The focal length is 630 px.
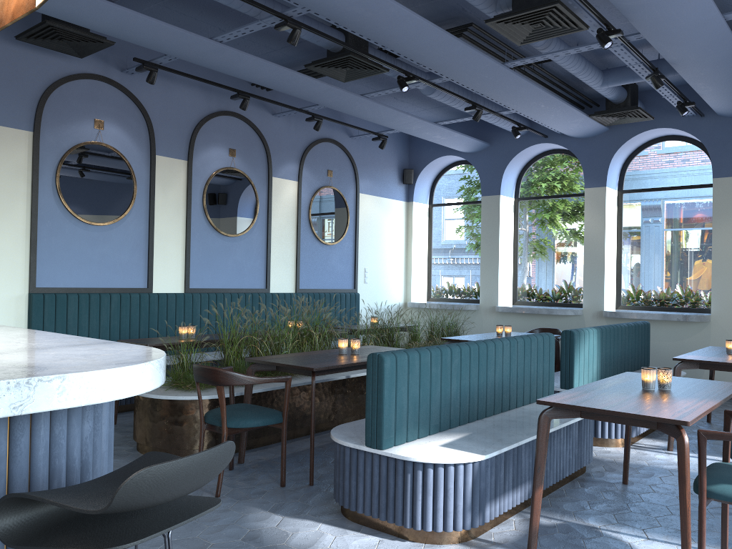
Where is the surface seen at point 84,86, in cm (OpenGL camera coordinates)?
(-284, 190, -640)

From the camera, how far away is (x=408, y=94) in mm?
8700

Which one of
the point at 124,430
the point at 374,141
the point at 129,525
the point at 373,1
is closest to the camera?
the point at 129,525

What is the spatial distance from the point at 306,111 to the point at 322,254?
6.81ft

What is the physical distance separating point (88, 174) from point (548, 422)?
5.26 m

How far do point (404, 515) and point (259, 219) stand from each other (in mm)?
5563

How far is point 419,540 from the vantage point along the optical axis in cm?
323

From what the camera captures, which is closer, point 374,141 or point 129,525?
point 129,525

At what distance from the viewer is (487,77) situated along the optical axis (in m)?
6.34

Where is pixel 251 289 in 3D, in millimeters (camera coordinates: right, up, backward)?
(-1452, -187, -8071)

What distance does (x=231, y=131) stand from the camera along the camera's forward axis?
7.83 metres

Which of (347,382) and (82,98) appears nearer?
(347,382)

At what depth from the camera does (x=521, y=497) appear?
11.9 ft

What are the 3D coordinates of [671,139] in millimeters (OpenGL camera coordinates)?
(4125, 1819, -8557)

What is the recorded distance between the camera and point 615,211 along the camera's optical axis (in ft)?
29.3

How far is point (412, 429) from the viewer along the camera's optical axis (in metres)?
3.49

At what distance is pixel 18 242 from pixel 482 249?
636cm

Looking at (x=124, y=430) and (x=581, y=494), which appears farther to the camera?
(x=124, y=430)

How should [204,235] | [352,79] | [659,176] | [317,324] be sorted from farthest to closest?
[659,176] > [204,235] > [352,79] > [317,324]

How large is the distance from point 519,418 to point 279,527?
1697 mm

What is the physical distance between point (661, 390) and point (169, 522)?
9.75 ft

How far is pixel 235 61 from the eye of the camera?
6065mm

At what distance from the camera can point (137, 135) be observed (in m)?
6.85
